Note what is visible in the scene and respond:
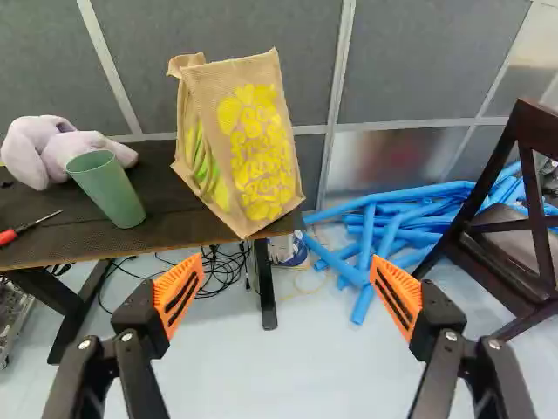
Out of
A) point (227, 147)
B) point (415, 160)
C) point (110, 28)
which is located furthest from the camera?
point (415, 160)

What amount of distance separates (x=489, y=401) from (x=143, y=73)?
1.15 metres

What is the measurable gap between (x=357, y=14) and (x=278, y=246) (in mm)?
1004

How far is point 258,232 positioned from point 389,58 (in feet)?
3.10

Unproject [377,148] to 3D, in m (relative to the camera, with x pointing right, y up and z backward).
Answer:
(0.510, 0.386, -1.164)

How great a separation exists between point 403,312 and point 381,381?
0.93m

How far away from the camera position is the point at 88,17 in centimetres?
67.0

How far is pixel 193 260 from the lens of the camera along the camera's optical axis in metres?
0.16

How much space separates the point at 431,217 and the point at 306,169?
814 mm

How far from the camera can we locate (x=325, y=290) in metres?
1.09

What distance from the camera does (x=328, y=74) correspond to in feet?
2.82

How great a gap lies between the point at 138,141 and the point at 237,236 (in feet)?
2.46

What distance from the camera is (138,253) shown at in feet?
1.52

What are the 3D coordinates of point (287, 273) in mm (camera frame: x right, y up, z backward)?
(3, -310, -1162)

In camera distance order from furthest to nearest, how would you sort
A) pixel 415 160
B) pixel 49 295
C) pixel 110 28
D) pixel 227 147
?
pixel 415 160 → pixel 49 295 → pixel 110 28 → pixel 227 147

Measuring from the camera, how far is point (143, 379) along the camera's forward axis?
3.41 inches

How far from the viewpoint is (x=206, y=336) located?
92.0cm

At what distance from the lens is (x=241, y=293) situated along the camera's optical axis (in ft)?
3.52

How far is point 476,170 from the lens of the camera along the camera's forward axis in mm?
1379

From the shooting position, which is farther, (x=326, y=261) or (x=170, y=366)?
(x=326, y=261)

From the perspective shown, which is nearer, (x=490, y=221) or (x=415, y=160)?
(x=490, y=221)

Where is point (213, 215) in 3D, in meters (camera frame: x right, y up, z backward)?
(-0.193, 0.007, -0.547)

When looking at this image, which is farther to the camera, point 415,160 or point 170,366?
point 415,160
